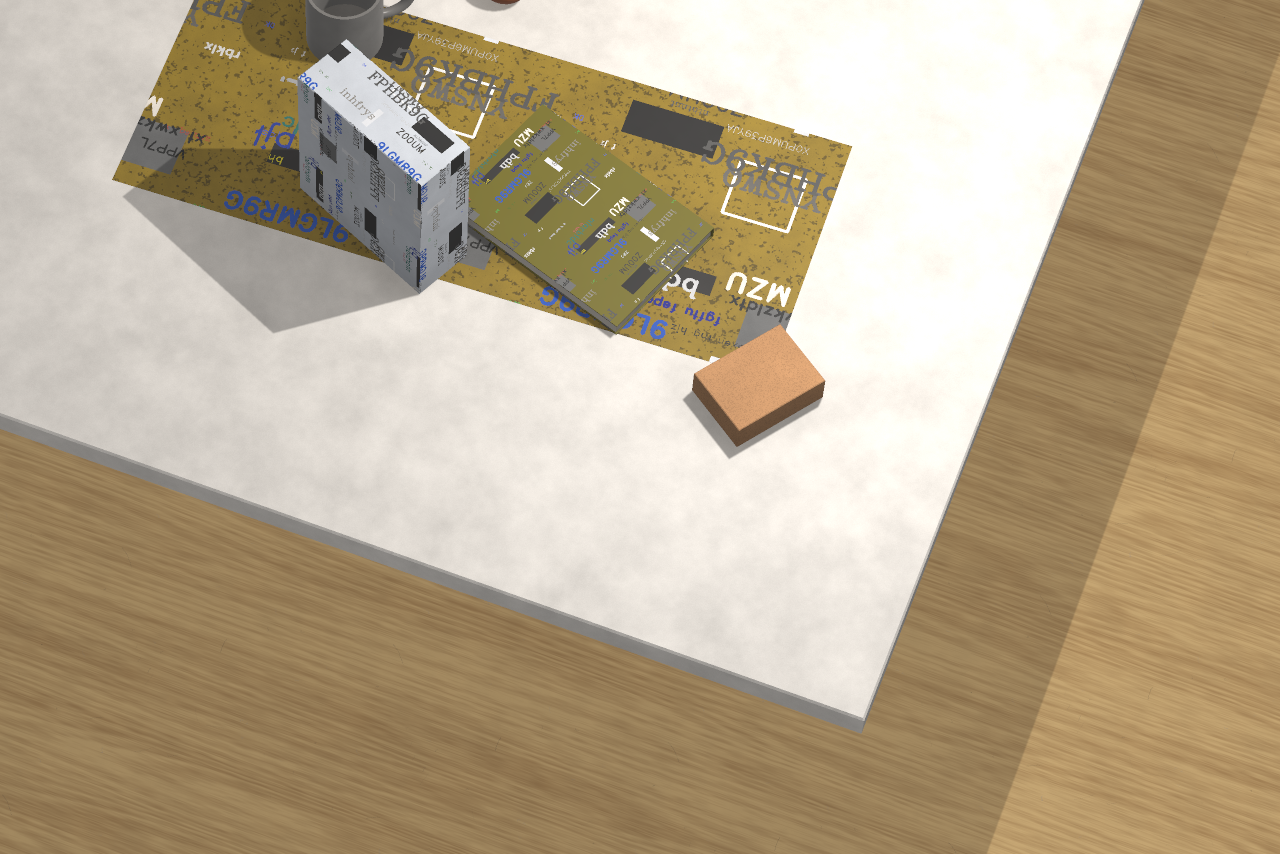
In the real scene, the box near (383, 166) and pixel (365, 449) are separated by 27 centimeters, point to point.
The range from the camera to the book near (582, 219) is 445 centimeters.
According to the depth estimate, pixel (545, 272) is 442 centimeters from the camera.
